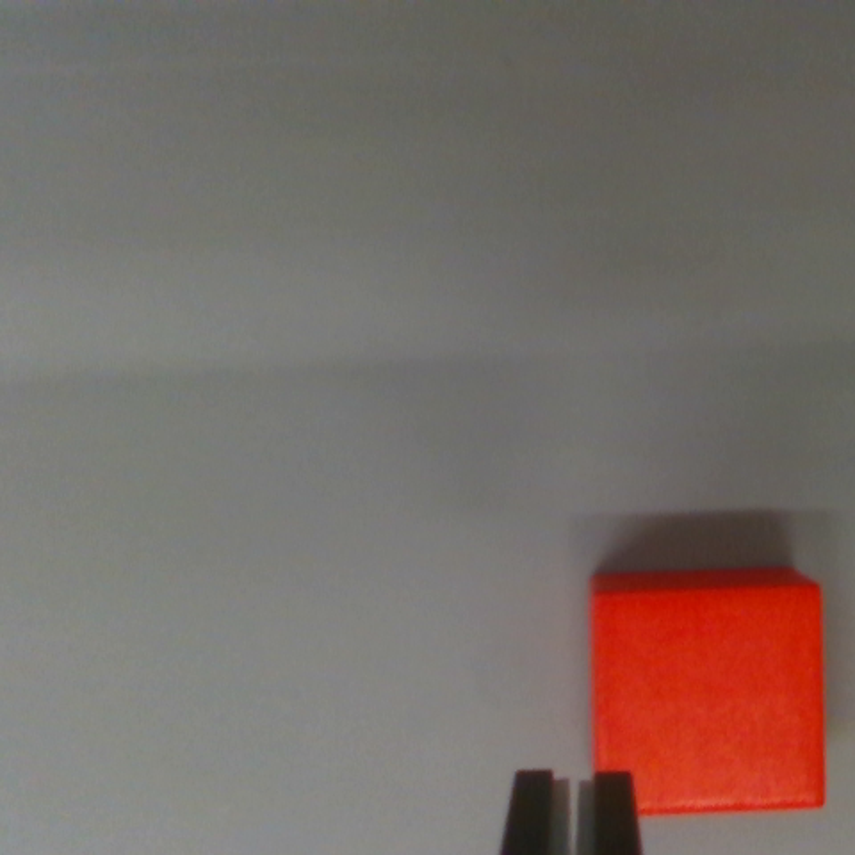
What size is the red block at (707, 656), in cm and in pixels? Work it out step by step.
Physical size ≈ 4.6 cm
Opposite edges: (705, 572), (711, 811)
Apparent size = √((711 - 705)² + (811 - 572)²) = 239 px
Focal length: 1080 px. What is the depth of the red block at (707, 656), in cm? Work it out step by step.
Distance from the camera = focal length · physical size / apparent size = 1080 · 4.6 / 239 = 20.8 cm
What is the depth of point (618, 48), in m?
0.225
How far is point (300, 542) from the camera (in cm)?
22.7
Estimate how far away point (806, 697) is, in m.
0.213
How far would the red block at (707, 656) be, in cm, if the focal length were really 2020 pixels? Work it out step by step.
Distance from the camera = focal length · physical size / apparent size = 2020 · 4.6 / 239 = 38.9 cm
